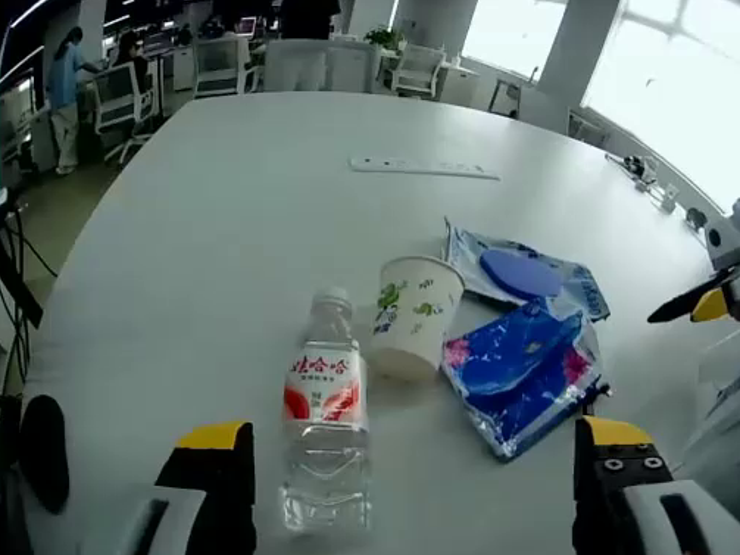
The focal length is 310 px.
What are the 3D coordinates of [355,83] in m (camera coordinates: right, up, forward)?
(-0.084, 0.774, 1.070)

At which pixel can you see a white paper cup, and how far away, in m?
[414, 318], 0.209 m

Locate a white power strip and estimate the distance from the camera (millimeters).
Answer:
(422, 167), 526 millimeters

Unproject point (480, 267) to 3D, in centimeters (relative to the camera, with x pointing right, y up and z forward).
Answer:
(12.4, 1.2, 33.6)

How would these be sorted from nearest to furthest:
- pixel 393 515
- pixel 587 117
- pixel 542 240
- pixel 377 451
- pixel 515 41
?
pixel 393 515 < pixel 377 451 < pixel 542 240 < pixel 587 117 < pixel 515 41

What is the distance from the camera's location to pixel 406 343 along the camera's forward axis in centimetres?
19.9

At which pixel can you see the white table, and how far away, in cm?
(228, 233), 33.7 cm

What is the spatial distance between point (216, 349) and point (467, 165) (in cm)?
54.5

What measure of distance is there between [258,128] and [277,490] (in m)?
0.646

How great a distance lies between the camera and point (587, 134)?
1.800 m

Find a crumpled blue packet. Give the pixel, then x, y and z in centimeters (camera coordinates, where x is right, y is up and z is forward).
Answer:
(523, 365), at (11.7, -6.9, 21.3)

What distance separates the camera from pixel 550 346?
21.5cm

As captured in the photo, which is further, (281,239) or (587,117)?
(587,117)

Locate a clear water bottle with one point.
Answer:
(324, 409)

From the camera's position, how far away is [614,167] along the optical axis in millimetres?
1026

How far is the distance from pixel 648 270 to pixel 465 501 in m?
0.577

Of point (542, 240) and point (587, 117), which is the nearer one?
point (542, 240)

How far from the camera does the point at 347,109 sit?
0.741m

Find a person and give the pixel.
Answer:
[63, 86]

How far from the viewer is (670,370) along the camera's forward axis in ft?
0.854

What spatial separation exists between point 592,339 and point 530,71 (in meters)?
3.570

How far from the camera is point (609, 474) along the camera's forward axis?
0.176ft

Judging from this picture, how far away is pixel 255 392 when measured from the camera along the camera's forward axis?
0.703 feet
